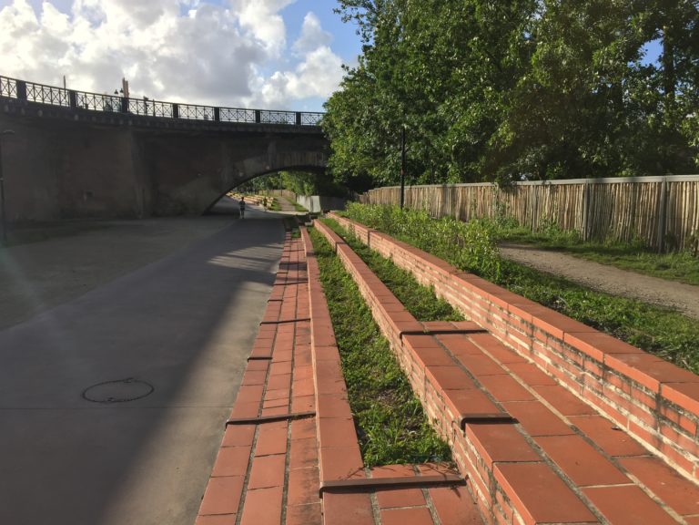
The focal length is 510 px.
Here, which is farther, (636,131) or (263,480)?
(636,131)

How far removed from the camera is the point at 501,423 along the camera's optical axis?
2420 millimetres

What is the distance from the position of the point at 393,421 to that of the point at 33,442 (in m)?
2.49

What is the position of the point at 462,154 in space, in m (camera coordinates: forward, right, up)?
(15.56, 3.45, 3.28)

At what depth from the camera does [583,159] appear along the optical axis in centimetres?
1264

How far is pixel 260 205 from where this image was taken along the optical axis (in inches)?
2628

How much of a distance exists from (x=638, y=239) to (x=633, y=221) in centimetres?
37

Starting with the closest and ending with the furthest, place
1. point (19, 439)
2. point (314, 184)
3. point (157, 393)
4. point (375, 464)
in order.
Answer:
point (375, 464) < point (19, 439) < point (157, 393) < point (314, 184)

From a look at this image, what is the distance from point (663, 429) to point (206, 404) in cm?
334

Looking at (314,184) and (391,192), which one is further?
(314,184)

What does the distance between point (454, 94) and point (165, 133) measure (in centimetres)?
2315

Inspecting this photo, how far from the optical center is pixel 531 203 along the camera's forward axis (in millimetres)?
11664

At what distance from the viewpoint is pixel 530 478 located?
196 centimetres

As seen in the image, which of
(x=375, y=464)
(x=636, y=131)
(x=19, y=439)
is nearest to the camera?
(x=375, y=464)

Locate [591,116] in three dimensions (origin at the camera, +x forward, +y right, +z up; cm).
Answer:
(1127, 532, 322)

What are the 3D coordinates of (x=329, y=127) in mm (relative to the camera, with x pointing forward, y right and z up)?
(32125, -1286, 8485)

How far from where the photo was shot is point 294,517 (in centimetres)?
241

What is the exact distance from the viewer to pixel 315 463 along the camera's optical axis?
2.94m

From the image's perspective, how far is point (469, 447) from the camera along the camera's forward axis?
7.73ft

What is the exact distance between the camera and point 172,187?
34.5m

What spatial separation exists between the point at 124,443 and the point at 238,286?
6.13m

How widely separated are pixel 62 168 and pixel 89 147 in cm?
198

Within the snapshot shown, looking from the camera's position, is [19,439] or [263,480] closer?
[263,480]
